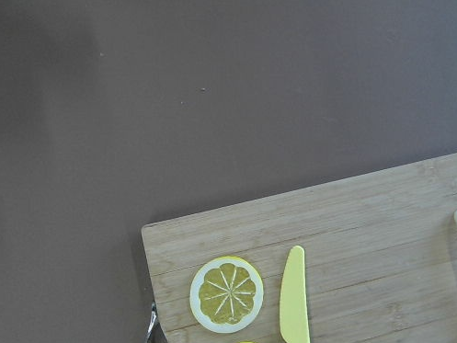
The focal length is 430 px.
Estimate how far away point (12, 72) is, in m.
0.354
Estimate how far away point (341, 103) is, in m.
0.378
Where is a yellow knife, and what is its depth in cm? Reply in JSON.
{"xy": [292, 299], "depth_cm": 33.8}
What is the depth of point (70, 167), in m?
0.350
